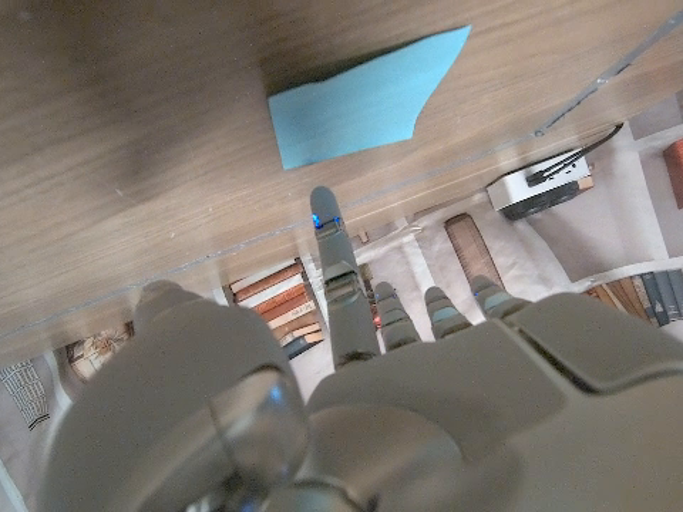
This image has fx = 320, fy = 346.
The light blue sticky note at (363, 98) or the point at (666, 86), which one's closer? The light blue sticky note at (363, 98)
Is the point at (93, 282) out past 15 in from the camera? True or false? False
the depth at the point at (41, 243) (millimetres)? Approx. 170 mm
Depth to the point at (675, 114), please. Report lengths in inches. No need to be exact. Approx. 19 in
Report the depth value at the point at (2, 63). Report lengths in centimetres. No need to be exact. Approx. 8 cm
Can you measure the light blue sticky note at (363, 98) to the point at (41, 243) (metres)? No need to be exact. Approx. 0.17 m
